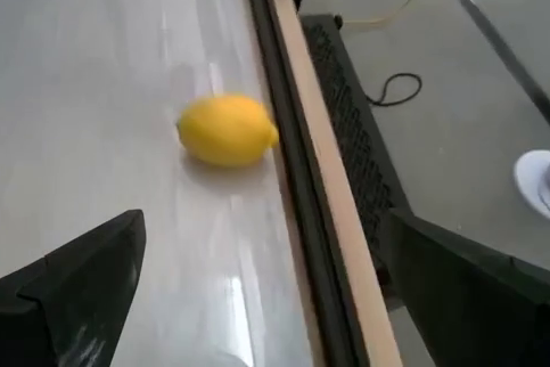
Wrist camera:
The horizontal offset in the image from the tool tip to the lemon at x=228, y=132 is 0.011 m to the left.
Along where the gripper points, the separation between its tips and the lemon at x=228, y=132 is 0.144 m.
